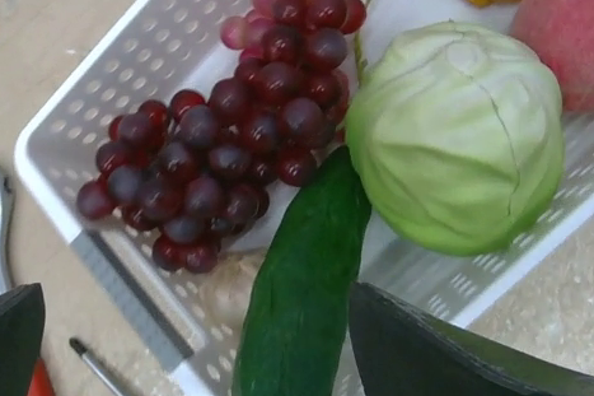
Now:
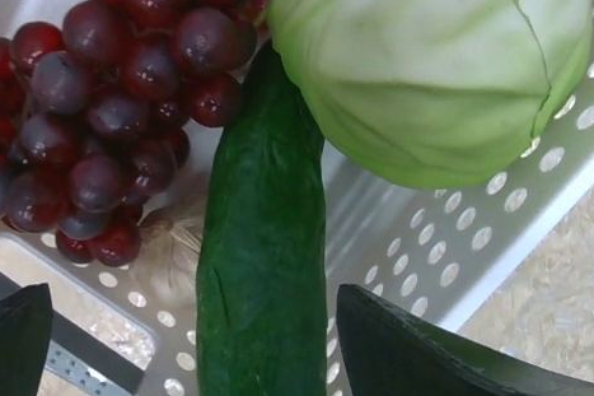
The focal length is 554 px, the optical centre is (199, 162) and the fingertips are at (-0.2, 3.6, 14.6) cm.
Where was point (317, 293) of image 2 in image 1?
[341, 311]
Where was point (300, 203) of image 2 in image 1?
[342, 249]
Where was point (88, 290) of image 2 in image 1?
[169, 295]
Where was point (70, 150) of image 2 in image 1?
[193, 170]
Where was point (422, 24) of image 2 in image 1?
[438, 114]
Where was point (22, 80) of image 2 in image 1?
[168, 126]
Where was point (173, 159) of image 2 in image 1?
[256, 206]
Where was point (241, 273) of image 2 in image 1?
[289, 279]
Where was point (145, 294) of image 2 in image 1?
[205, 309]
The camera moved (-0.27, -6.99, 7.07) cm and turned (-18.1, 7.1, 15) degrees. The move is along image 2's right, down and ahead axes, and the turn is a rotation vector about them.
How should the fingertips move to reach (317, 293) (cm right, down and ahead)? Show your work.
Match in image 1: (341, 311)
Lens distortion: small
Corrected for the turn = (341, 311) rotated by (18.1, -7.1, -15) degrees = (277, 102)
Disparity in y = 102 - 293 = -191 px
Pixels from centre = 102 - 162 = -60 px
Depth = (focal length × move down - pixels from centre × move ahead) / disparity = (554 × (-6.99) - (-60) × 7.07) / (-191) = (-3872.46 - (-424.2)) / (-191) = -3448.26 / (-191) = 18.1 cm
Right of the camera = (x - centre x) × depth / focal length = (317 - 199) × 18.1 / 554 = 3.9 cm
Down from the camera = (y - centre y) × depth / focal length = (293 - 162) × 18.1 / 554 = 4.3 cm
Offset = (right, down, depth) - fingertips = (3.9, 4.3, 18.1) - (-0.2, 3.6, 14.6) = (4.1, 0.7, 3.5) cm
Would closing now pinch that exact spot? no
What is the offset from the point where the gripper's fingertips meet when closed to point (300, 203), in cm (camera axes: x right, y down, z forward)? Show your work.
Match in image 1: (342, 249)
Lens distortion: small
Corrected for the turn = (342, 249) rotated by (18.1, -7.1, -15) degrees = (266, 44)
Disparity in y = 44 - 203 = -159 px
Pixels from centre = 44 - 162 = -118 px
Depth = (focal length × move down - pixels from centre × move ahead) / disparity = (554 × (-6.99) - (-118) × 7.07) / (-159) = (-3872.46 - (-834.26)) / (-159) = -3038.2 / (-159) = 19.1 cm
Right of the camera = (x - centre x) × depth / focal length = (300 - 199) × 19.1 / 554 = 3.5 cm
Down from the camera = (y - centre y) × depth / focal length = (203 - 162) × 19.1 / 554 = 1.4 cm
Offset = (right, down, depth) - fingertips = (3.5, 1.4, 19.1) - (-0.2, 3.6, 14.6) = (3.7, -2.2, 4.5) cm
Would closing now pinch that exact spot? no
